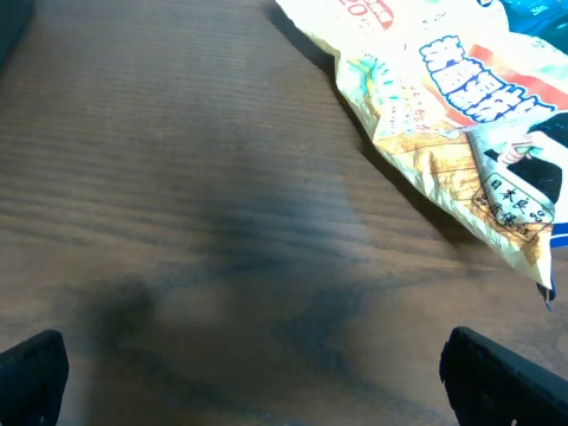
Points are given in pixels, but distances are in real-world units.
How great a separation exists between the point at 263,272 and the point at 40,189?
11.2cm

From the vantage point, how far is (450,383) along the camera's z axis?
9.3 centimetres

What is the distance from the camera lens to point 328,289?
0.18m

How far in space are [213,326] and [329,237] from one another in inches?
2.69

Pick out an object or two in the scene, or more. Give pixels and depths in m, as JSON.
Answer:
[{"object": "snack bag", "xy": [465, 96], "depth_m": 0.201}]

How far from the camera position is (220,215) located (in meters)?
0.18

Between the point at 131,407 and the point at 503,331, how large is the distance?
16.4 centimetres

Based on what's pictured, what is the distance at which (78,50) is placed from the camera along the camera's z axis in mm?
214

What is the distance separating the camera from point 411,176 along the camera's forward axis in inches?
7.11

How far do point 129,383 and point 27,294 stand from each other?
0.06 metres

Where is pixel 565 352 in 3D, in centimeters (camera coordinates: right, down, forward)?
(12.7, 6.3, 18.3)

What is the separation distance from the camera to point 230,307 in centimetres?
16.5

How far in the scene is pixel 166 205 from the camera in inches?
7.11

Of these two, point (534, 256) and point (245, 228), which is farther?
point (245, 228)

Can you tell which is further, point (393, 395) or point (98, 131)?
point (98, 131)

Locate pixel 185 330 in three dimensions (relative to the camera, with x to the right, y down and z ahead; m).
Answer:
(-0.041, 0.049, 0.158)

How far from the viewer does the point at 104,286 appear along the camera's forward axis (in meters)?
0.16
